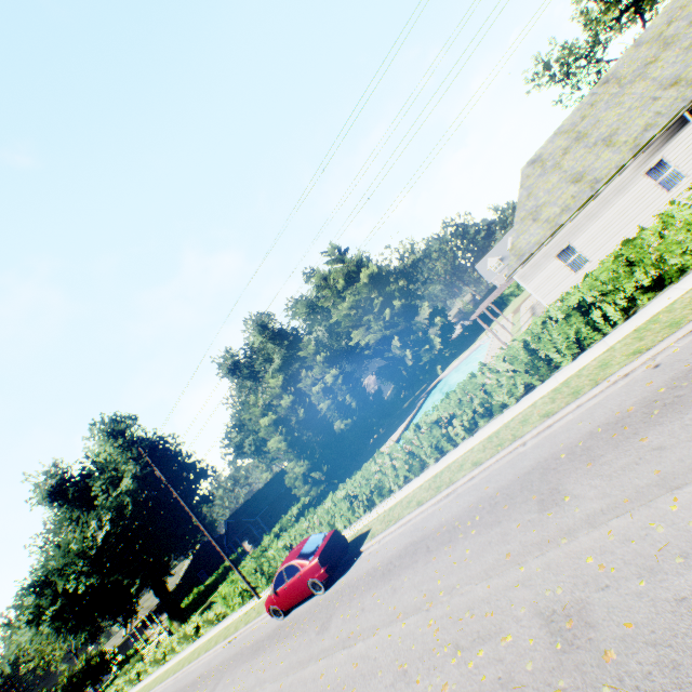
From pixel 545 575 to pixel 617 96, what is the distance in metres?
24.7

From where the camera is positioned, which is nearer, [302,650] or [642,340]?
[642,340]

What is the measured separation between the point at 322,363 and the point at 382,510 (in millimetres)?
32695

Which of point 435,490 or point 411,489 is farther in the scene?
point 411,489

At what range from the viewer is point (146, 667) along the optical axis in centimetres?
3231

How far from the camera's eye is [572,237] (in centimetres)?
1848

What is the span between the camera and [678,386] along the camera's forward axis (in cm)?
652

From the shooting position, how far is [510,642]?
491cm

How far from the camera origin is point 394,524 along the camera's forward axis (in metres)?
12.4

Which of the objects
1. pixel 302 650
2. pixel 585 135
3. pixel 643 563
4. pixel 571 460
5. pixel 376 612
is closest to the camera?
pixel 643 563

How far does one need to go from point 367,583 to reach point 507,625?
6.32 m

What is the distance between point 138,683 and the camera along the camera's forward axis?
3303 centimetres

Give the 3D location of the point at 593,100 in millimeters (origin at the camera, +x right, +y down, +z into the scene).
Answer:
(14460, -14396, 20250)

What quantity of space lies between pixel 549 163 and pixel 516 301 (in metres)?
27.1

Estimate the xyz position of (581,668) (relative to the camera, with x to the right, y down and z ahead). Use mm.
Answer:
(2671, 3666, 3930)

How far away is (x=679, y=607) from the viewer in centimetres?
366

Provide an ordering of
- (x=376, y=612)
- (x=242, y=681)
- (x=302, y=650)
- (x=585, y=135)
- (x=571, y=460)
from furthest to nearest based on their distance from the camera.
(x=585, y=135) > (x=242, y=681) > (x=302, y=650) > (x=376, y=612) > (x=571, y=460)

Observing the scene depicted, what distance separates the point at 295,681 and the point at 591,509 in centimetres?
871

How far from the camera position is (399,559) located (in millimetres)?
10023

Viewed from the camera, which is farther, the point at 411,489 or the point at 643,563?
the point at 411,489

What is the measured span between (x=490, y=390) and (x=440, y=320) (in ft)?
111

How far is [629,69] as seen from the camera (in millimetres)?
18922

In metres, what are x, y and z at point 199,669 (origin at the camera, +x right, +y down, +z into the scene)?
(-7.89, 17.43, 18.62)
